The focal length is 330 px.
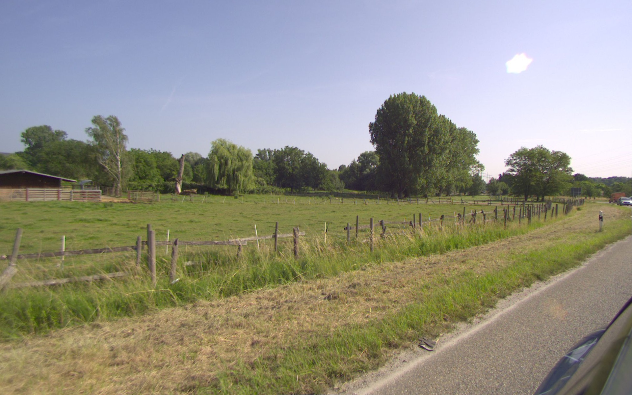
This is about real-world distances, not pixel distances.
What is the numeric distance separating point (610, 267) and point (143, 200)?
52841mm

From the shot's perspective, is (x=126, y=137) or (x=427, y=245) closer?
(x=427, y=245)

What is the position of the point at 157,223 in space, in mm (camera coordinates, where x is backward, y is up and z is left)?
(-27242, -2400, 12830)

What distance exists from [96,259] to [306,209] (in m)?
37.2

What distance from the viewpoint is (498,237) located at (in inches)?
615

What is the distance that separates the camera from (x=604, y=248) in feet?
31.9

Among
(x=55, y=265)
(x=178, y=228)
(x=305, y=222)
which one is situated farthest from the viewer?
(x=305, y=222)

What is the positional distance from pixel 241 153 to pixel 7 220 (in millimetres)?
53251

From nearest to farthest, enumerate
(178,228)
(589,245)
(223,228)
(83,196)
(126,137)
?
(589,245)
(178,228)
(223,228)
(83,196)
(126,137)

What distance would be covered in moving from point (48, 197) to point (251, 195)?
39.8 m

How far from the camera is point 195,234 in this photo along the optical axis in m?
20.8

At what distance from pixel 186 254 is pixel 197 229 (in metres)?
11.5

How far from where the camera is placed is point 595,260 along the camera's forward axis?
783cm

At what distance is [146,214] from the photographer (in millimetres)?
34916

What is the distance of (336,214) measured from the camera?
135ft

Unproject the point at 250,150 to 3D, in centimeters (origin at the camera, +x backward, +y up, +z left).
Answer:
(-7880, 1000, 1485)

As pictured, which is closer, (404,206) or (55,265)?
(55,265)

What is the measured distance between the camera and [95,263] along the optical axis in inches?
456

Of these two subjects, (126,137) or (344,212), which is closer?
(344,212)

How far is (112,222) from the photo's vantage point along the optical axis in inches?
981

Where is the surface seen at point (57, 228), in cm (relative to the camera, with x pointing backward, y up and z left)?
(-2174, -221, 1695)

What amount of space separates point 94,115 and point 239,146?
29.5 m

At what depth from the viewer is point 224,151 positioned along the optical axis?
241 ft
